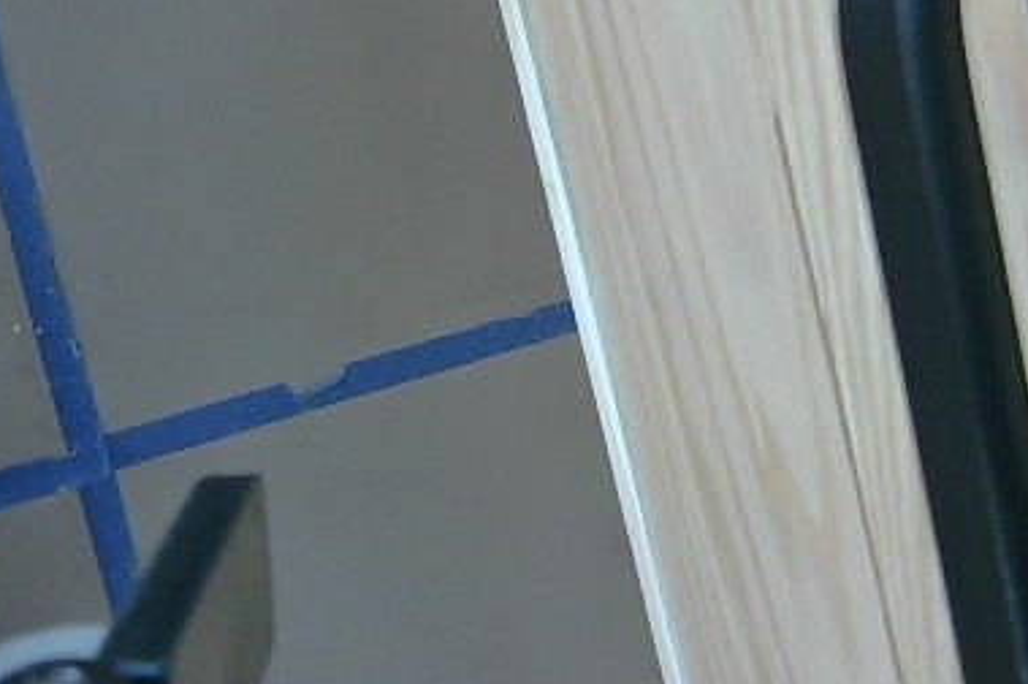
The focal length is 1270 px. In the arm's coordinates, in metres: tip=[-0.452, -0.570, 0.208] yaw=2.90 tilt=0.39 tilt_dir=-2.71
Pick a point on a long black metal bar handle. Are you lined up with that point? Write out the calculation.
Long black metal bar handle: pixel (920, 147)
Going straight down, the gripper lands at: (385, 369)
Offset right in the picture: about 0.016 m
Offset up in the picture: about 0.043 m
Picture right, in the arm's axes = (cos(yaw), sin(yaw)) = (cos(2.90), sin(2.90)) = (-0.971, 0.239)
Picture up, in the arm's axes = (-sin(yaw), cos(yaw)) = (-0.239, -0.971)
Move = offset right * picture right + offset up * picture up = 0.016 * (-0.971, 0.239) + 0.043 * (-0.239, -0.971) = (-0.026, -0.038) m
New position = tip + move = (-0.452, -0.570) + (-0.026, -0.038) = (-0.478, -0.608) m
Length of the move = sqrt((-0.026)^2 + (-0.038)^2) = 0.046 m
Lined up (within 0.02 m)? 0.046 >= 0.02, so no
